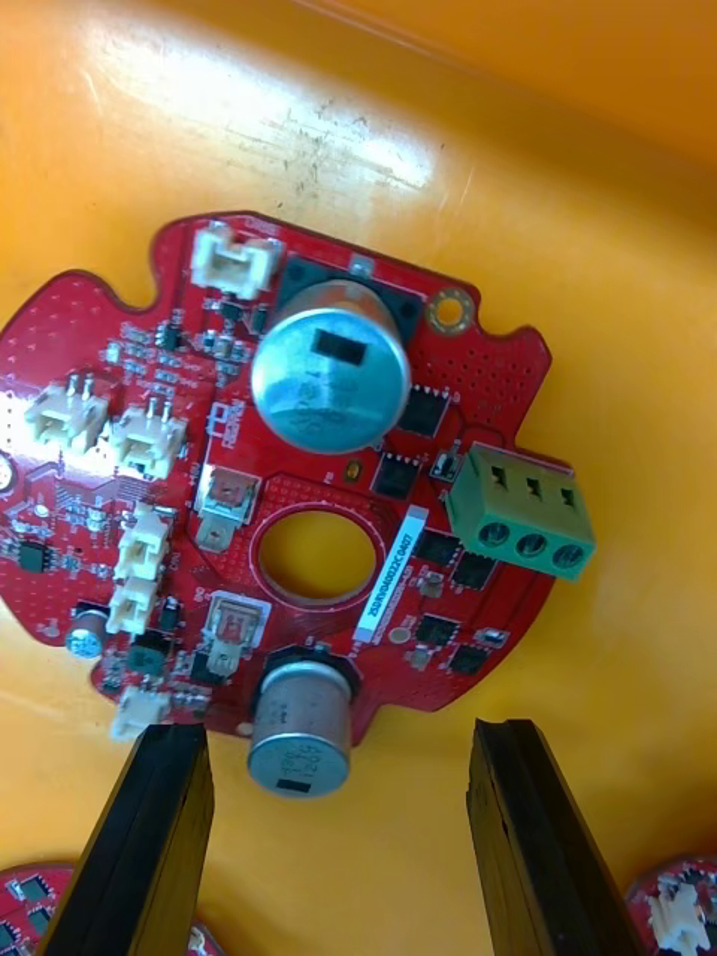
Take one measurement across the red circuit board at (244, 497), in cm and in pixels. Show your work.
Real span ≈ 8.6 cm
Edges: (66, 649), (479, 299)
Span in the image = sqrt((479 - 66)^2 + (649 - 299)^2) = 541 px
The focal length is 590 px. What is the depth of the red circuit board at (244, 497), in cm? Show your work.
Depth = focal length * real span / span in the image = 590 * 8.6 / 541 = 9.4 cm
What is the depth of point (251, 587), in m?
0.097
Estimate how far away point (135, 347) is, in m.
0.082
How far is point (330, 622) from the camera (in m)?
0.099
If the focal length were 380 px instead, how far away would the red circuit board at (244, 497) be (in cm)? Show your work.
Depth = focal length * real span / span in the image = 380 * 8.6 / 541 = 6.0 cm
